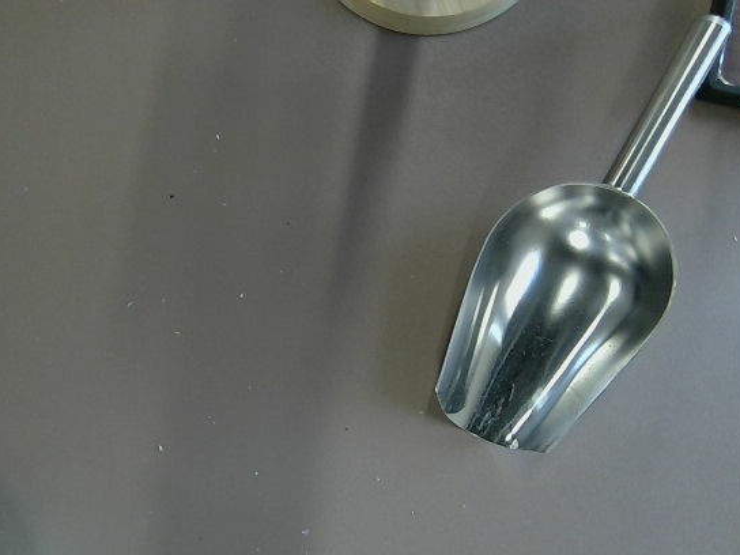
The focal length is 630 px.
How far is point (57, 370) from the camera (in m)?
0.363
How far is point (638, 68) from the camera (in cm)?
35.6
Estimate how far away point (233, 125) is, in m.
0.363
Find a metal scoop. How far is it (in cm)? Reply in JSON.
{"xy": [570, 286], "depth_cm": 33.2}
